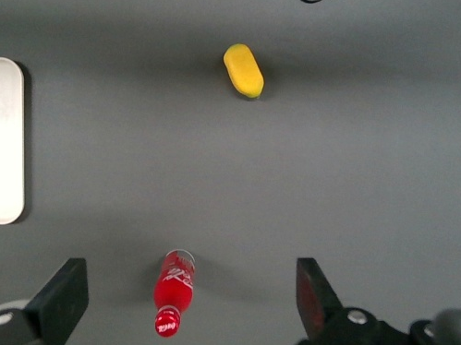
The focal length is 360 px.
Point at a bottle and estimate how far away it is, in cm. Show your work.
Pixel: (174, 289)
Edges: (154, 288), (191, 297)
Size in pixels = sqrt((191 - 154)^2 + (297 - 288)^2) = 38 px
Physical size: about 5.2 cm
Depth = focal length * physical size / size in pixels = 360 * 5.2 / 38 = 49.3 cm
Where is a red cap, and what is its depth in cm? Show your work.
Pixel: (167, 319)
Edges: (155, 321), (179, 321)
Size in pixels = 179 - 155 = 24 px
Physical size: about 2.8 cm
Depth = focal length * physical size / size in pixels = 360 * 2.8 / 24 = 42.0 cm
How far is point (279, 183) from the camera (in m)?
0.586
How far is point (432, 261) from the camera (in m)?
0.595
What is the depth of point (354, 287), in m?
0.593
